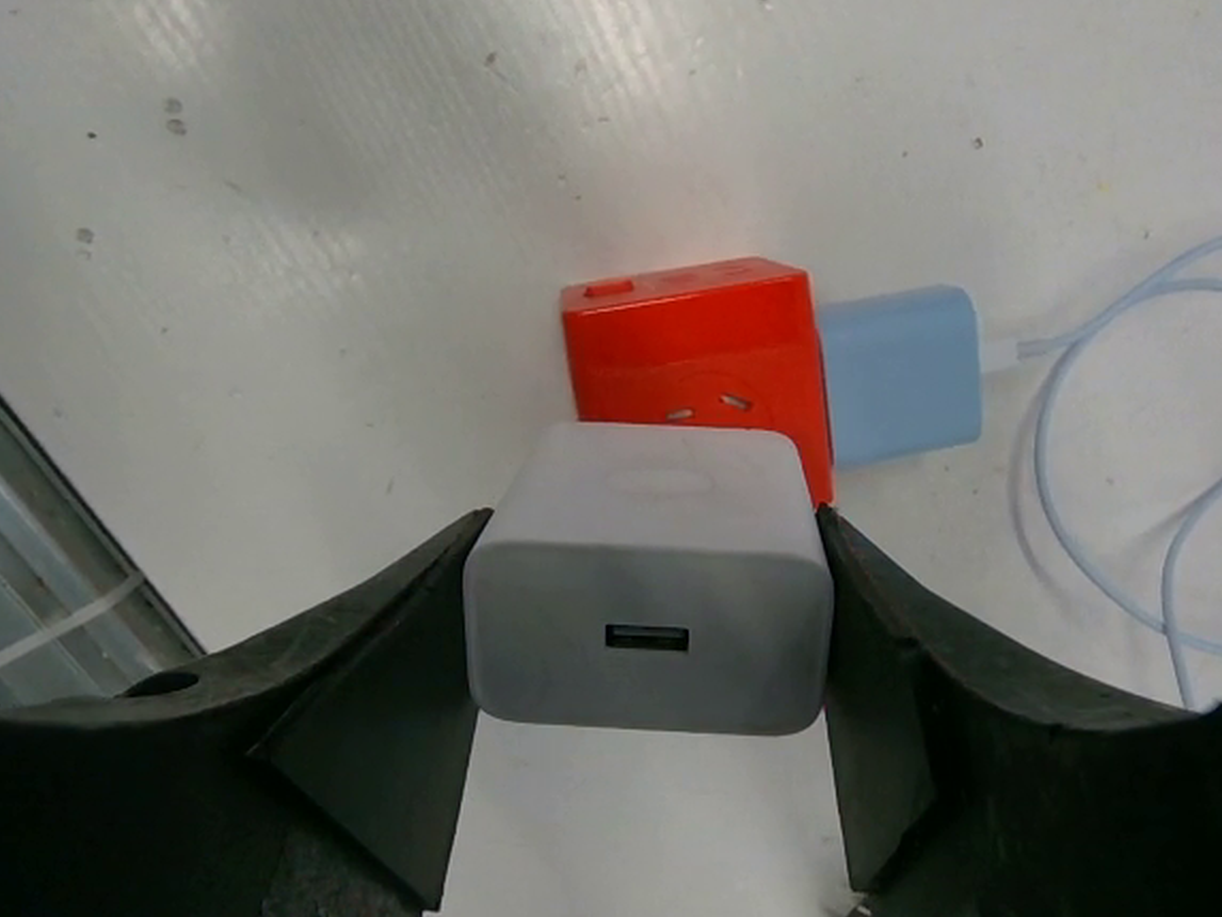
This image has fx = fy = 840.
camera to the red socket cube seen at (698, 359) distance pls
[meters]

Roughly 0.193 m.

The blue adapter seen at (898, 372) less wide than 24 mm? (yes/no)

No

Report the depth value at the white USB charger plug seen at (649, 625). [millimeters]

About 120 mm.

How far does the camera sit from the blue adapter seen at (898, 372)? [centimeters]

The camera is 21.2 cm from the blue adapter seen at (898, 372).

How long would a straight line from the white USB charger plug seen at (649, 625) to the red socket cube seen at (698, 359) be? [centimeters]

Approximately 8.6 cm.

